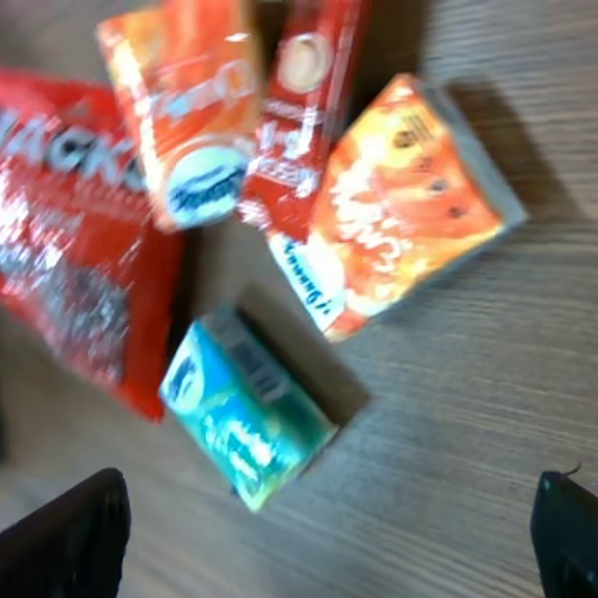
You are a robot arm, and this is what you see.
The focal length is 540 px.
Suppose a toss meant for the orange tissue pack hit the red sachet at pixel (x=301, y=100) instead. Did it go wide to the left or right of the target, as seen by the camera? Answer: left
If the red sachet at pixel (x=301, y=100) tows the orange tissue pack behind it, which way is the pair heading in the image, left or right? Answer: left
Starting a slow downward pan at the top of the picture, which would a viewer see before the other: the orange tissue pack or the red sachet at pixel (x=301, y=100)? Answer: the red sachet
